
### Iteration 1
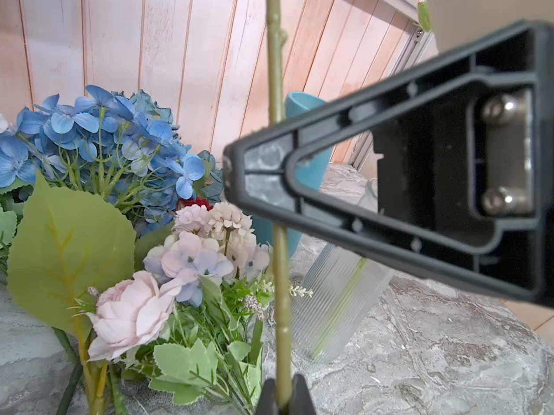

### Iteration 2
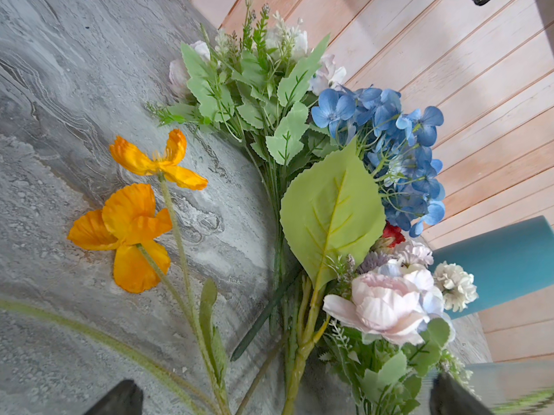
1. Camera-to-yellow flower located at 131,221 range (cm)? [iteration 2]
19.3 cm.
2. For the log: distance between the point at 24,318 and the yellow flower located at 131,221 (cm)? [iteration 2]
7.2 cm.
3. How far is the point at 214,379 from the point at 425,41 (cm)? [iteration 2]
52.1 cm.
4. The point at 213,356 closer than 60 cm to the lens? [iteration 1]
Yes.
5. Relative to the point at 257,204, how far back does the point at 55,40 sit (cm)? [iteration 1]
34.6 cm.
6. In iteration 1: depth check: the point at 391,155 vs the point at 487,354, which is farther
The point at 487,354.
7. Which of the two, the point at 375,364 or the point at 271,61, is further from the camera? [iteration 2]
The point at 271,61.
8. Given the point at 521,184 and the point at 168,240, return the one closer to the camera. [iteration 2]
The point at 168,240.
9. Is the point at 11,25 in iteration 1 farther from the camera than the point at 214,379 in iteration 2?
Yes.
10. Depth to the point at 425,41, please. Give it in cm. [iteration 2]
46.7 cm.
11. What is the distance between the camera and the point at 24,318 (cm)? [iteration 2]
16.0 cm.
